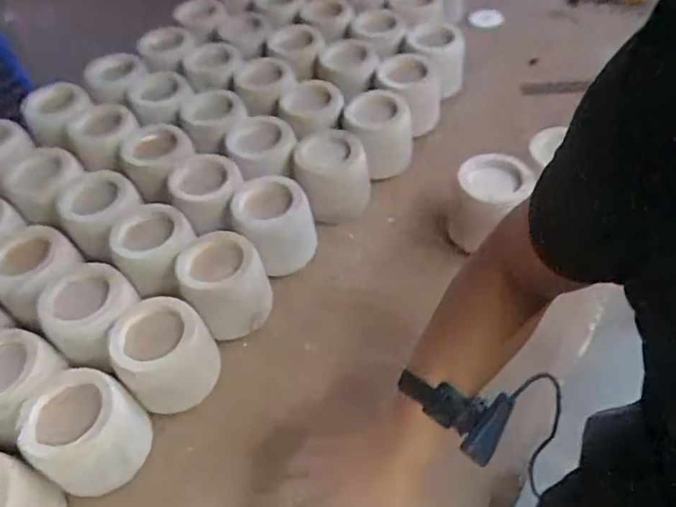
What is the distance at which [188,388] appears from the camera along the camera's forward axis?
2.418ft

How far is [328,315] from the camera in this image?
2.900 feet

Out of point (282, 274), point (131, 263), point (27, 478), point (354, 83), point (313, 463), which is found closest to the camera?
point (313, 463)

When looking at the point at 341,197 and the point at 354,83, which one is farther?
the point at 354,83

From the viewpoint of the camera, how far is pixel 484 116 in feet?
3.886

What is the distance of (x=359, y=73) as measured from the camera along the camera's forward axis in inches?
41.28

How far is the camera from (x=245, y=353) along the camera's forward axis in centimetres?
83.2

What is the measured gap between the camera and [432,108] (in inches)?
40.18

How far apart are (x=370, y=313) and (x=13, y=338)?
52.2cm

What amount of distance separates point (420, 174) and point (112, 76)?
60.9 cm

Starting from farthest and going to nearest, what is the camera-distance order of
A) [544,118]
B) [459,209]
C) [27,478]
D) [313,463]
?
[544,118], [459,209], [27,478], [313,463]

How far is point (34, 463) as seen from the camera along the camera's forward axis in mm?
637

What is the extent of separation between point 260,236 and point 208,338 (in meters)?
0.177

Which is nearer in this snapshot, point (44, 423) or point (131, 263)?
point (44, 423)

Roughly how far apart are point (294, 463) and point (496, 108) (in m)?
0.925

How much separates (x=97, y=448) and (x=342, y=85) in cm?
79.1

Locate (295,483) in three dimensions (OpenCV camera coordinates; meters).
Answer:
(-0.045, 0.241, 0.571)

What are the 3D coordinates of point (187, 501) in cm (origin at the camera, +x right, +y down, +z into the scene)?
(-19.9, 32.7, 71.6)

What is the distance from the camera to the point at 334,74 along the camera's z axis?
104.9 centimetres

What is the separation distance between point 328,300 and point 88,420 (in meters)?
0.386

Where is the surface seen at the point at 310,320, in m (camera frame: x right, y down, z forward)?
(-0.045, 0.107, 0.871)

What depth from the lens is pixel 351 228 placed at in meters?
0.938
